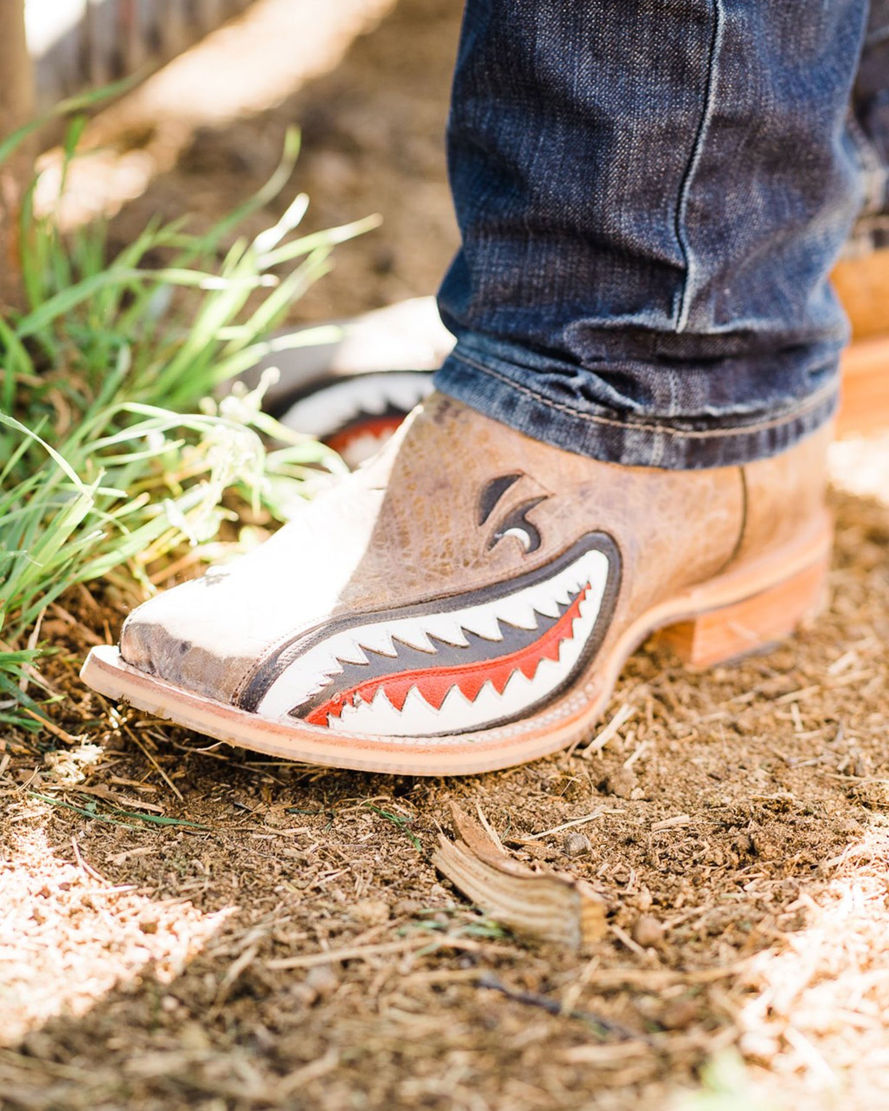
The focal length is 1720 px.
sensor-to-jean hem at (633, 431) distance: 672 mm
camera range to the red leather mouth inlay at (456, 674): 641 mm
the red leather mouth inlay at (456, 674) / the brown leather boot at (472, 600) distance: 29 mm
camera range to the leather sole at (553, 728): 657 mm
the brown leather boot at (472, 600) camera depth: 649 mm
